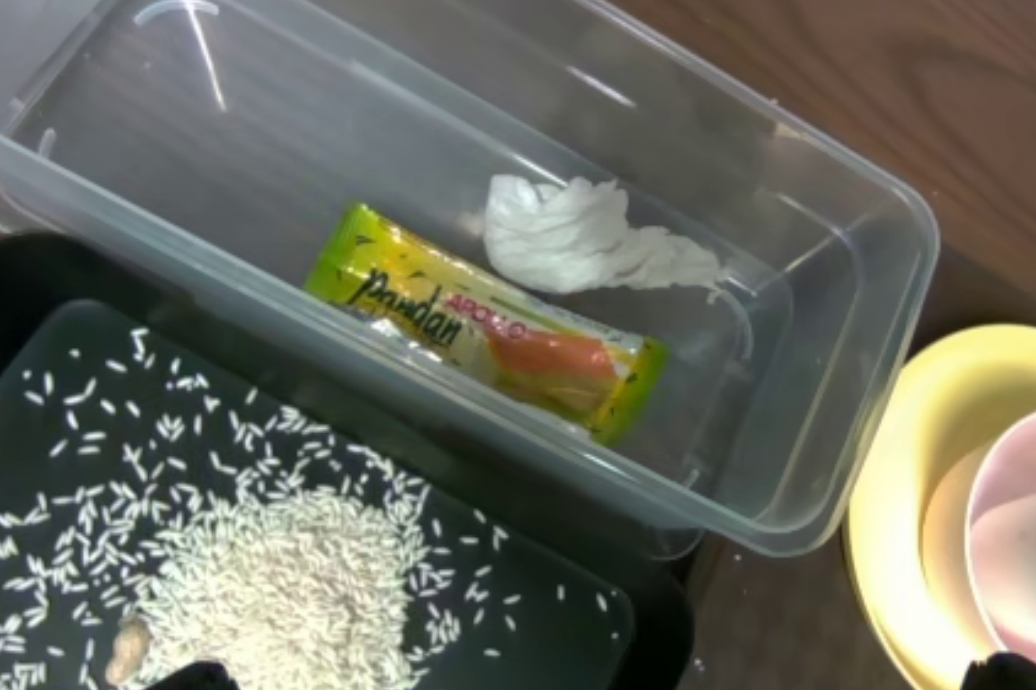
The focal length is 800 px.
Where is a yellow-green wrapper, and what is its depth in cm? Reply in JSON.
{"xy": [573, 367], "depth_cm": 31.0}
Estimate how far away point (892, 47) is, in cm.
40.6
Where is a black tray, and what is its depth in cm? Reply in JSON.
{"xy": [6, 298], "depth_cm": 27.2}
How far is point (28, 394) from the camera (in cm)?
28.0
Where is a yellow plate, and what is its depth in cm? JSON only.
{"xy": [993, 372], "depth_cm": 36.6}
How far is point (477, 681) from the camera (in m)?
0.298
